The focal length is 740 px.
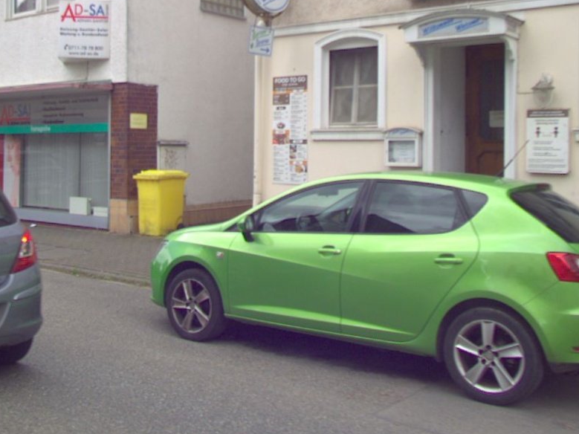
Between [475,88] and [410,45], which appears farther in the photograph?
[475,88]

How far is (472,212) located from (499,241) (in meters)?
0.32

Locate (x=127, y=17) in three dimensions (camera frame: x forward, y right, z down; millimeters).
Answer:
(12268, -2785, -3316)

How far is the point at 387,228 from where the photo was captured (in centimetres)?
537

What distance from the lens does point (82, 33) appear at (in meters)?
12.5

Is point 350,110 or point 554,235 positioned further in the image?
point 350,110

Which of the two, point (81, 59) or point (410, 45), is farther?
point (81, 59)

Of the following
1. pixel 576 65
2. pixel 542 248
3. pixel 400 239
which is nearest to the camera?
pixel 542 248

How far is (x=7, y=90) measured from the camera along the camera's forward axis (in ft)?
43.4

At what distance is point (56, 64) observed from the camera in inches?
529

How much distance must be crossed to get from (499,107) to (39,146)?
352 inches

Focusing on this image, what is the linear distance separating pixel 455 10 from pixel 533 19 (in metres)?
0.87

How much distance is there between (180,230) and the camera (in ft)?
21.1

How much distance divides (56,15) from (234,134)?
4.17m

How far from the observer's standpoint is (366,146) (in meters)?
9.91

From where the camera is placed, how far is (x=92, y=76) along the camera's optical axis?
42.1 ft

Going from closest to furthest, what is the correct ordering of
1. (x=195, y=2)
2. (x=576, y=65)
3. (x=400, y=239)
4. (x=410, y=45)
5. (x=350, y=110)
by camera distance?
(x=400, y=239) < (x=576, y=65) < (x=410, y=45) < (x=350, y=110) < (x=195, y=2)

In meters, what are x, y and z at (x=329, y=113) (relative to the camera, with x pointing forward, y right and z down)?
(10.33, 0.53, -1.41)

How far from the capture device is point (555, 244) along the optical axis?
187 inches

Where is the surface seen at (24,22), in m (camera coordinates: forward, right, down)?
(13.96, -5.26, -3.74)

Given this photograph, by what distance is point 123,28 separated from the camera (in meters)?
12.4

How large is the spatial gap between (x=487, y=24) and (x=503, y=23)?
162mm

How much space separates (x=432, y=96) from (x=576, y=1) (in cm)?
188
